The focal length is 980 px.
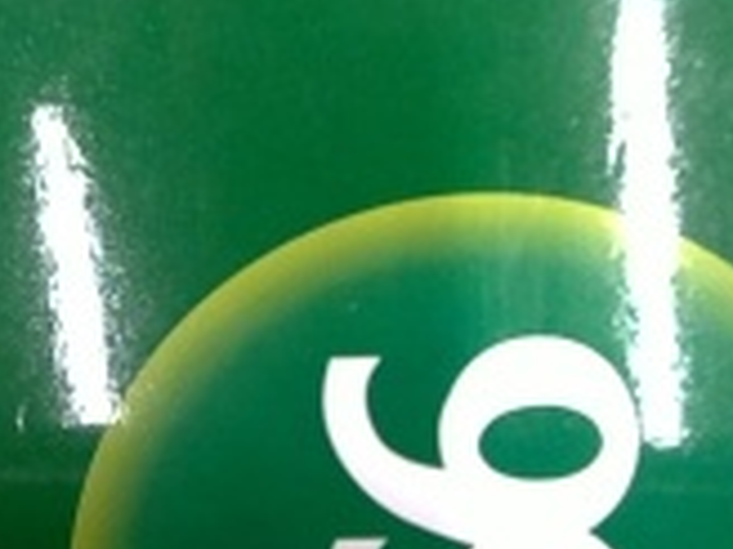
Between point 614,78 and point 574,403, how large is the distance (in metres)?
0.022

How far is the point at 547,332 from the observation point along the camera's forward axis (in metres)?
0.065

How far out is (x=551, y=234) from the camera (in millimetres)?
64

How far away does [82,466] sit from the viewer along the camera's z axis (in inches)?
2.65

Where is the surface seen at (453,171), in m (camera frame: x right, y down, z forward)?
(0.006, -0.007, 0.064)

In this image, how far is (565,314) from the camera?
0.065 m

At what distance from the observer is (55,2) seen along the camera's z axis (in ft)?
0.212

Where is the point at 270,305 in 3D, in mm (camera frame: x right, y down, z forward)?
(-6, 2, 65)

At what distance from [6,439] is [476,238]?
3.6cm

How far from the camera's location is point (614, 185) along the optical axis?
6.4 centimetres

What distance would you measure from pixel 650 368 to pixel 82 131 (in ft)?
0.135

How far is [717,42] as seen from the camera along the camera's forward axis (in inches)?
2.49

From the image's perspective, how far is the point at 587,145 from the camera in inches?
2.51

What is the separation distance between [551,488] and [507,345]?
10 millimetres

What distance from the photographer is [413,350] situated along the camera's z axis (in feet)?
0.213

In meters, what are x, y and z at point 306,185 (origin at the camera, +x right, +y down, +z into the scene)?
(-0.004, -0.006, 0.064)

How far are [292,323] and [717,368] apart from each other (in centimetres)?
2.9
